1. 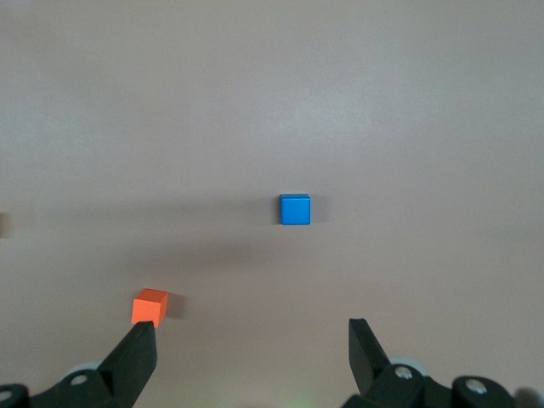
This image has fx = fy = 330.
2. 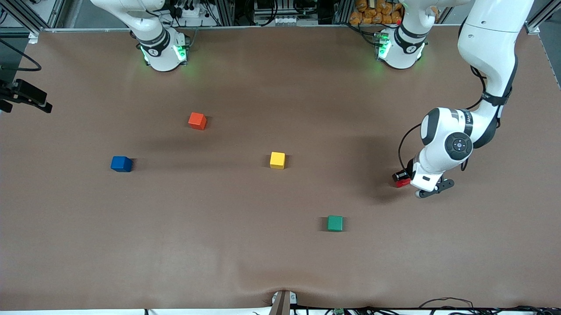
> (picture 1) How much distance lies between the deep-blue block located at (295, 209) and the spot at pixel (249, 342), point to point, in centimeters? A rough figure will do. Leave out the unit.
30
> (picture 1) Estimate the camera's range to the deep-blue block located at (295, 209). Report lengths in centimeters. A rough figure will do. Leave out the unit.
57
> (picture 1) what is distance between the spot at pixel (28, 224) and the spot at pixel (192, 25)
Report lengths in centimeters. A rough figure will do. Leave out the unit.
48
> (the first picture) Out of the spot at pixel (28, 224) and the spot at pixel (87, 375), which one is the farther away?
spot at pixel (28, 224)
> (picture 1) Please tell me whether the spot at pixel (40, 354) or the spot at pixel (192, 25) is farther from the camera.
spot at pixel (40, 354)
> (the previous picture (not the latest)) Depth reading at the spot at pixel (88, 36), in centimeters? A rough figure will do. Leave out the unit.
57
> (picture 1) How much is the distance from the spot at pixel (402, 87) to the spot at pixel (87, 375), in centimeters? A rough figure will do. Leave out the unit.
62
